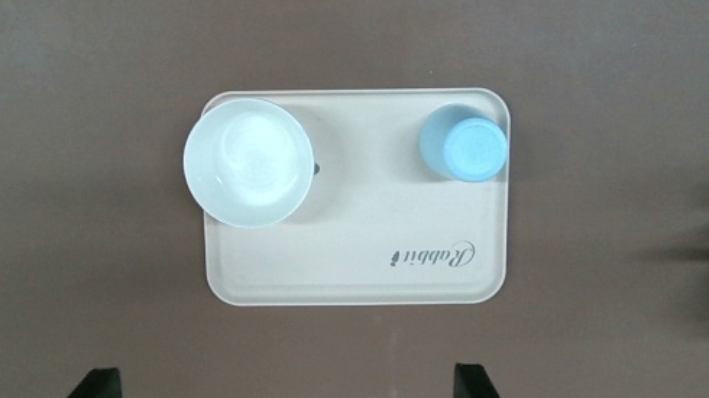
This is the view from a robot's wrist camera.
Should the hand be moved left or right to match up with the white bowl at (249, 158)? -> Left
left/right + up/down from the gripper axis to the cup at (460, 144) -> 12.5 centimetres right, 5.2 centimetres up
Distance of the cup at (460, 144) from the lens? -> 47.7 centimetres
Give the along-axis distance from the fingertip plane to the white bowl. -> 39.1 centimetres
